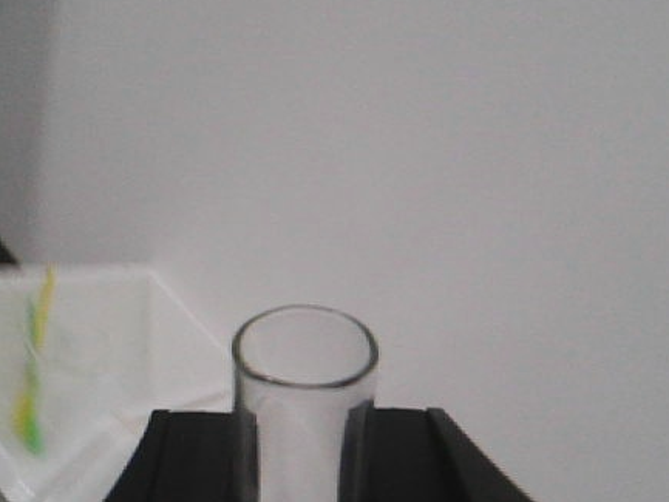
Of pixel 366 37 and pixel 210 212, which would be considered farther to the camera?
pixel 210 212

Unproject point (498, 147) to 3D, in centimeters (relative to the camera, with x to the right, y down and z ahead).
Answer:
(12.4, -7.9, 59.1)

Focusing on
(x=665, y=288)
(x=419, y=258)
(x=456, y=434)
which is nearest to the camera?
(x=456, y=434)

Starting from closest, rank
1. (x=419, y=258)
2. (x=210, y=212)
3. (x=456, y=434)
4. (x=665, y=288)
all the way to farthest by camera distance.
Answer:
1. (x=456, y=434)
2. (x=665, y=288)
3. (x=419, y=258)
4. (x=210, y=212)

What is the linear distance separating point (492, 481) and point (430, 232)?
0.520 m

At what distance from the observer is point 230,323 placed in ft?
2.240

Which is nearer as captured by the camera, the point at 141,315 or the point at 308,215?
the point at 308,215

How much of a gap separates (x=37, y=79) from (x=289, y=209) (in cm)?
32.4

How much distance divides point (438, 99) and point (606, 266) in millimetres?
180

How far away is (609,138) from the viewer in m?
0.560

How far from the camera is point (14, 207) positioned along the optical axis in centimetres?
78.6

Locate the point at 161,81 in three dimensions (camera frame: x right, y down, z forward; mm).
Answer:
(-163, -160, 715)

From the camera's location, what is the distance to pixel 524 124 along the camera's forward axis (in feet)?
1.915

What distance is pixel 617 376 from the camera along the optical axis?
55.2 centimetres

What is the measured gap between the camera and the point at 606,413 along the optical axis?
1.819 ft

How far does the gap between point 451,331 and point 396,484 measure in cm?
51.1

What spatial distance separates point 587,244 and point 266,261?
26.2cm

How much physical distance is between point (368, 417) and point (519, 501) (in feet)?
0.084

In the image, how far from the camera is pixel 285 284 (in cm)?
65.7

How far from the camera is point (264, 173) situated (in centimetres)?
66.8

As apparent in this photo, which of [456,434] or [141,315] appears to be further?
[141,315]

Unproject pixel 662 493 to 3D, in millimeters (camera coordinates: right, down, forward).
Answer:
(224, 167, 539)

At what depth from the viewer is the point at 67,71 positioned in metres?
0.762
